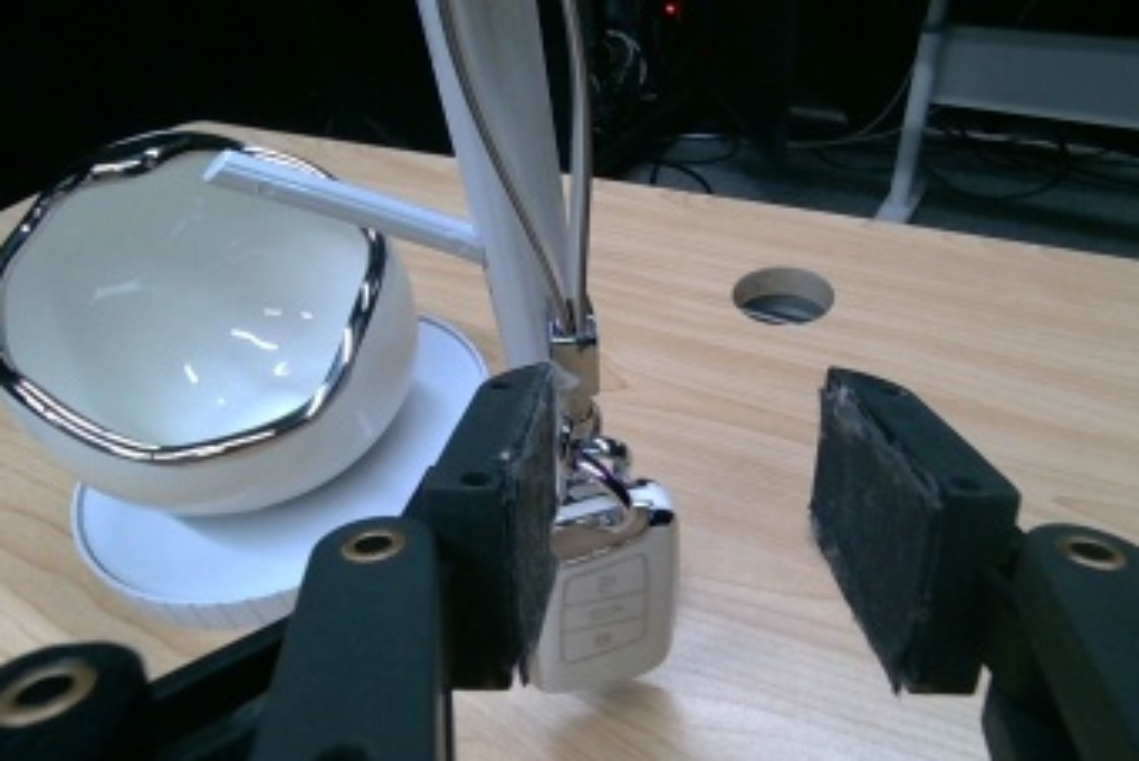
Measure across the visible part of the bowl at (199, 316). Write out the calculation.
Real size ≈ 13.0 cm
Edges: (57, 185), (339, 467)
Size in the image = √((339 − 57)² + (467 − 185)²) = 399 px
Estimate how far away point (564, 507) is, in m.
0.17
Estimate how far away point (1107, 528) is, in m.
0.25
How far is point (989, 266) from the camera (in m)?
0.37
